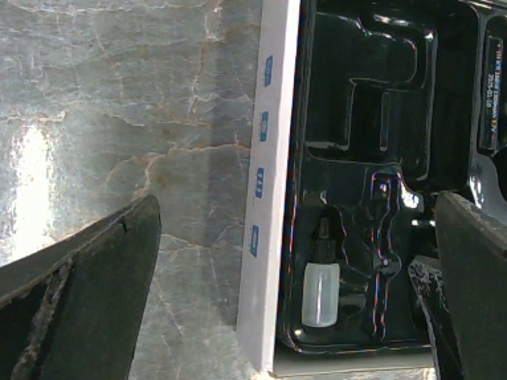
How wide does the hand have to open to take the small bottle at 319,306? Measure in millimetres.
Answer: about 18 mm
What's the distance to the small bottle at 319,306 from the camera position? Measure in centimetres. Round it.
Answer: about 26 cm
